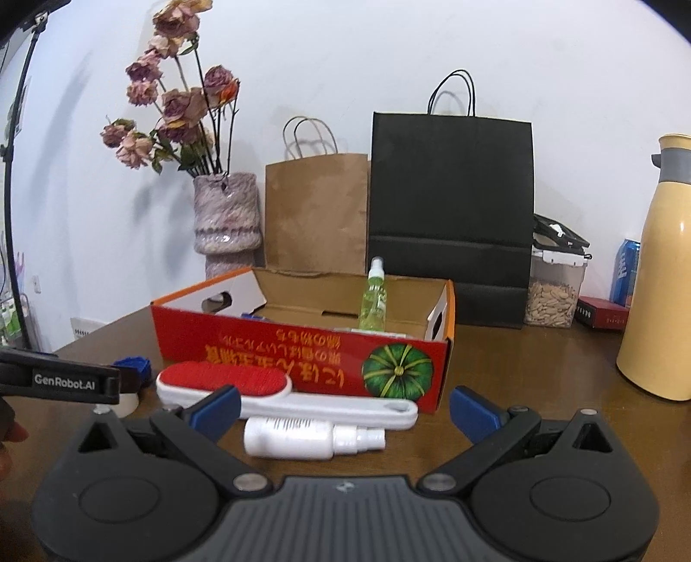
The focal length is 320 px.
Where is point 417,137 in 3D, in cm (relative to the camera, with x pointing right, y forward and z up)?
(10.8, 42.8, 26.6)

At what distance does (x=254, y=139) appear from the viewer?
58.5 cm

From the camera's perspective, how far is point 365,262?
0.53 metres

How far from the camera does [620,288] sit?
465 mm

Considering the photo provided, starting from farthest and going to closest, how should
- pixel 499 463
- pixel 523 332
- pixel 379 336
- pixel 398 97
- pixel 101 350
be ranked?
1. pixel 398 97
2. pixel 523 332
3. pixel 101 350
4. pixel 379 336
5. pixel 499 463

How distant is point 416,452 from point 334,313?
0.32 meters

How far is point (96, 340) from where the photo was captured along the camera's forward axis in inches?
15.59

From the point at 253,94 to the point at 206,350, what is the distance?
0.56m

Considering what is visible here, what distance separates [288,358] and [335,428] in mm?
94

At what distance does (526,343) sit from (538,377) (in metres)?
0.10

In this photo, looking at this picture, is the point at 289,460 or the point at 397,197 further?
the point at 397,197

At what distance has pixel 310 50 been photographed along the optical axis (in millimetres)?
494

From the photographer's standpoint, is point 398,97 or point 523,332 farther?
point 398,97

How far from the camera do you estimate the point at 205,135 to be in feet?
1.62

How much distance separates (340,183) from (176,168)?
0.45 meters

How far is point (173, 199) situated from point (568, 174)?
0.87 metres

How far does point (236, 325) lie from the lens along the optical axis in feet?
0.96

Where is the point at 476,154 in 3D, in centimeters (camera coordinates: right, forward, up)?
(19.2, 40.9, 23.5)

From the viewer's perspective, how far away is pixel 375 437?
20.8cm

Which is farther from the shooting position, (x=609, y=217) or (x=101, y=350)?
(x=609, y=217)

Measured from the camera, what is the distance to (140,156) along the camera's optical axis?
0.44 meters

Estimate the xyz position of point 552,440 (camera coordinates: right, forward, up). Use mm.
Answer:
(59, 74, -37)

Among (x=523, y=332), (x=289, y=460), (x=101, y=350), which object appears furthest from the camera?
(x=523, y=332)
